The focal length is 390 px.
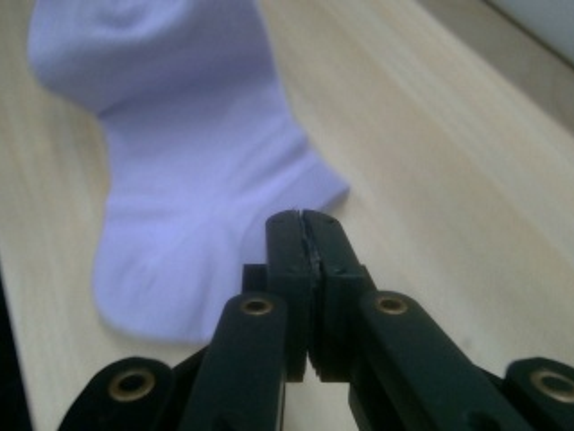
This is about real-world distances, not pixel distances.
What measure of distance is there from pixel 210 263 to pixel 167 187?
0.130 ft

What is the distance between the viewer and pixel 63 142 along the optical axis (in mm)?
171

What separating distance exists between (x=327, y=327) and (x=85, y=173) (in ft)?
0.458

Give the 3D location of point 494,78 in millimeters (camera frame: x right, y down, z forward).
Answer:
(99, -66, 192)

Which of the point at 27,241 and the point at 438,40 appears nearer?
the point at 27,241

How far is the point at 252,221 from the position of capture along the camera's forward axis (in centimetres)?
15.4

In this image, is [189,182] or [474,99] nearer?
[189,182]

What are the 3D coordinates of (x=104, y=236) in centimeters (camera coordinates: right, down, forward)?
(-7.3, 0.8, 15.2)

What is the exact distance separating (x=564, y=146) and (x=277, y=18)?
0.493 feet

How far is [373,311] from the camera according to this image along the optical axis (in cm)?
6.3

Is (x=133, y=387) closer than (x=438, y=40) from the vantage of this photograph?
Yes

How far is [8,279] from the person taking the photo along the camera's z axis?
0.143 metres

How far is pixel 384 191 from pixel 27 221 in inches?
5.81

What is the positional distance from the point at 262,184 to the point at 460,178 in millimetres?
82

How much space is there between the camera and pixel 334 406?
12.7cm

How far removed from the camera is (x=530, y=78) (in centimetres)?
19.2

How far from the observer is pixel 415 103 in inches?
7.26

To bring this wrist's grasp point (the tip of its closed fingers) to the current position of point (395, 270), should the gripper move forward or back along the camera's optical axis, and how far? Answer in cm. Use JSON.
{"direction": "forward", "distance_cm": 3.5}

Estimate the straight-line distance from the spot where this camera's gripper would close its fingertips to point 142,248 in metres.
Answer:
0.069

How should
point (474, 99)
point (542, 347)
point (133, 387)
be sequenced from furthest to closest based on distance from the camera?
point (474, 99), point (542, 347), point (133, 387)

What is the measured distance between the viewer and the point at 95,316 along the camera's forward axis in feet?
0.452

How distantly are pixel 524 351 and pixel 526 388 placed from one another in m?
0.099

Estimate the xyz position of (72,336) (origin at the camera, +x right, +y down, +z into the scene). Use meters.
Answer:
(-0.077, 0.043, 0.134)

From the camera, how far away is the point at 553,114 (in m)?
0.182

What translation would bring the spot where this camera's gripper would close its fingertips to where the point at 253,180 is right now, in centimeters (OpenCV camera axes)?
(-1.6, -2.1, 5.0)

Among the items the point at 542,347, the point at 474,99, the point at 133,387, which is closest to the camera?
the point at 133,387

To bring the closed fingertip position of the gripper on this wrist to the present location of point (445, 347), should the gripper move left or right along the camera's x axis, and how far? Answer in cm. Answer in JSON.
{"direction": "right", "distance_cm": 2.0}
